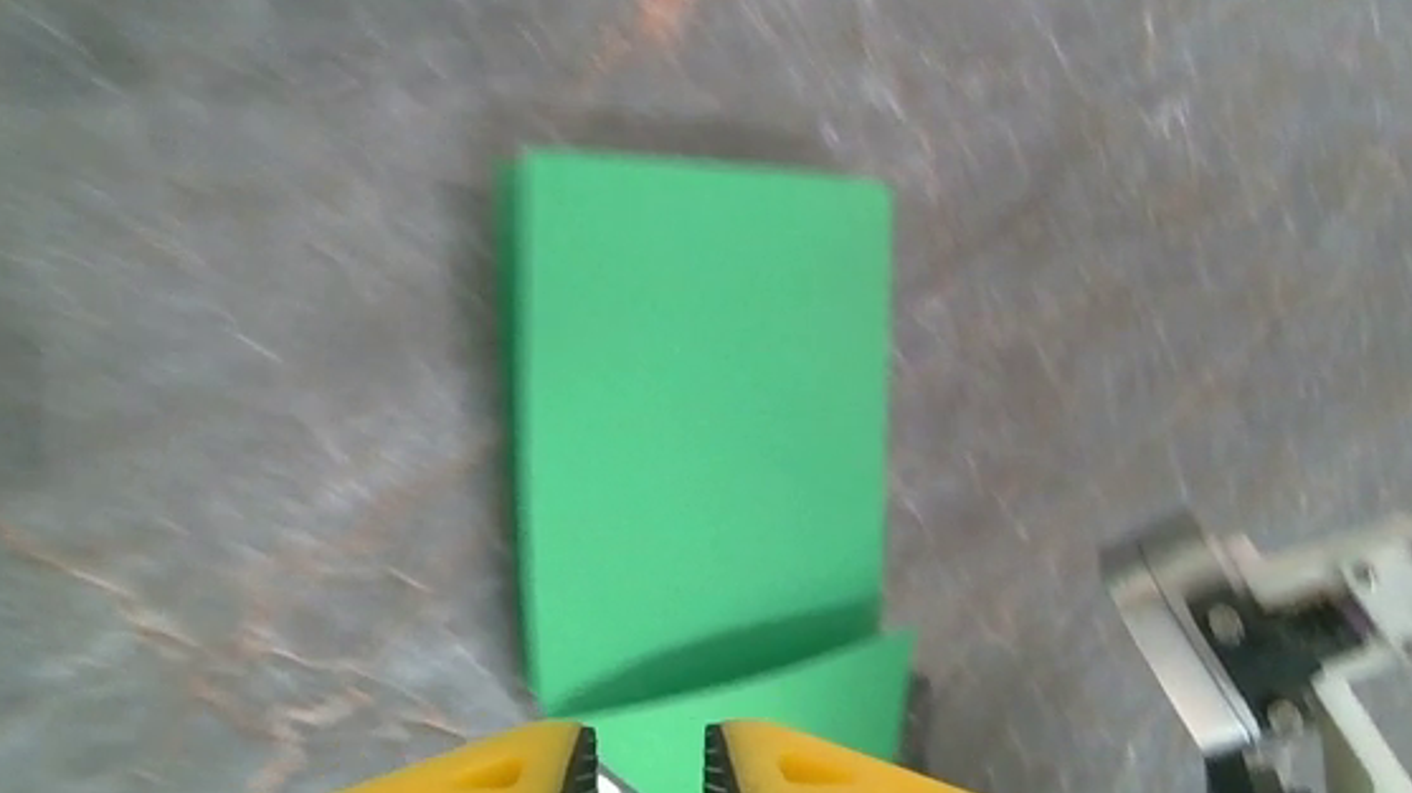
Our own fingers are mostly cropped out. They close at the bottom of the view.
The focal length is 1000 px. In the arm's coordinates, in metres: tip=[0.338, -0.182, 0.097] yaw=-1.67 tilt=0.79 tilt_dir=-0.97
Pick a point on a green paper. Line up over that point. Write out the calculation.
Green paper: pixel (695, 305)
Spot straight below the gripper: (331, 623)
Error right in the picture ~ 0.070 m
Error up in the picture ~ 0.055 m
Picture right, in the arm's axes = (cos(yaw), sin(yaw)) = (cos(-1.67), sin(-1.67)) = (-0.099, -0.995)
Picture up, in the arm's axes = (-sin(yaw), cos(yaw)) = (0.995, -0.099)
Move = error right * picture right + error up * picture up = 0.070 * (-0.099, -0.995) + 0.055 * (0.995, -0.099) = (0.048, -0.075) m
Goal = tip + move = (0.338, -0.182) + (0.048, -0.075) = (0.386, -0.257) m
Length of the move = sqrt(0.048**2 + (-0.075)**2) = 0.089 m
Lined up to begin with (within 0.02 m)? 0.089 >= 0.02, so no
